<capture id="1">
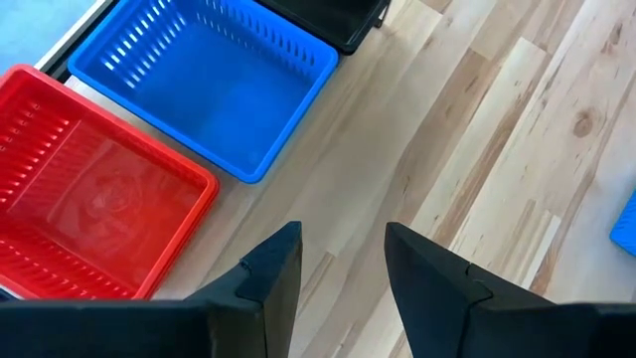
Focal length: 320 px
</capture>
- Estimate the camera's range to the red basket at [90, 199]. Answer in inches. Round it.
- 11 in
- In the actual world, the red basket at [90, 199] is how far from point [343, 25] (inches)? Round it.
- 10 in
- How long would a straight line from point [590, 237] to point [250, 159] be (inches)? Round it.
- 14 in
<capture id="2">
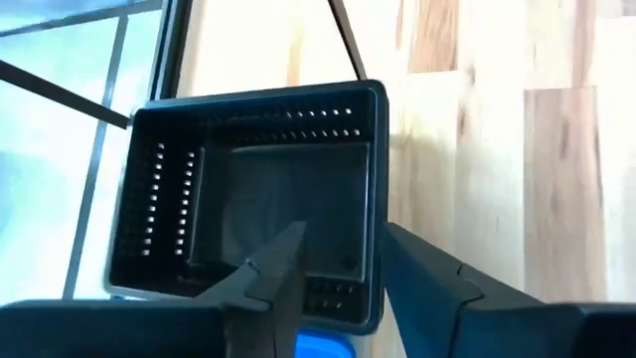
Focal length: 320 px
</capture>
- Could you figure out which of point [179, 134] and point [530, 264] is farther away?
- Point [179, 134]
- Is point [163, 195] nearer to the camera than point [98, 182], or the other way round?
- Point [163, 195]
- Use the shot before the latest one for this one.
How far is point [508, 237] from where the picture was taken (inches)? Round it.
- 13 in
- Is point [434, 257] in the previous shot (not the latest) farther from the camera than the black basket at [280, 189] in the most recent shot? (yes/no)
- No
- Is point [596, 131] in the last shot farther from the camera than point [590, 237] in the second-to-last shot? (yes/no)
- No
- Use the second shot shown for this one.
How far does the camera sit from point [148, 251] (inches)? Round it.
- 9 in
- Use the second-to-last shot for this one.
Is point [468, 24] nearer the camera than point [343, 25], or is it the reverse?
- Point [343, 25]
